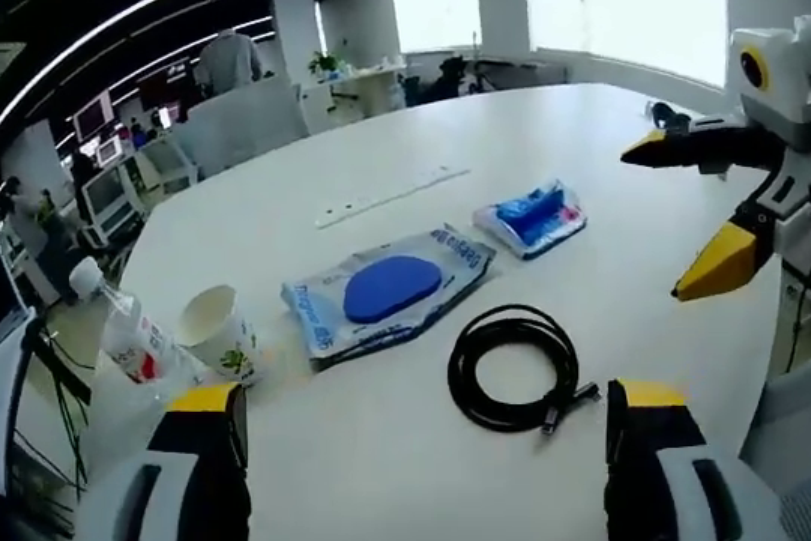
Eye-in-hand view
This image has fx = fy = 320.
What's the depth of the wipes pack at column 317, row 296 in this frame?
Around 33 cm.
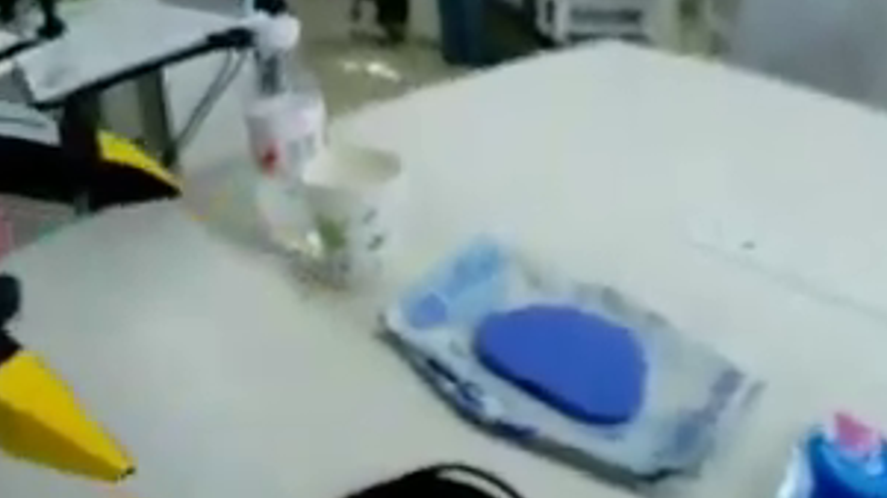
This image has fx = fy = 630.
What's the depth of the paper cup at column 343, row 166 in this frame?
Around 44 cm.
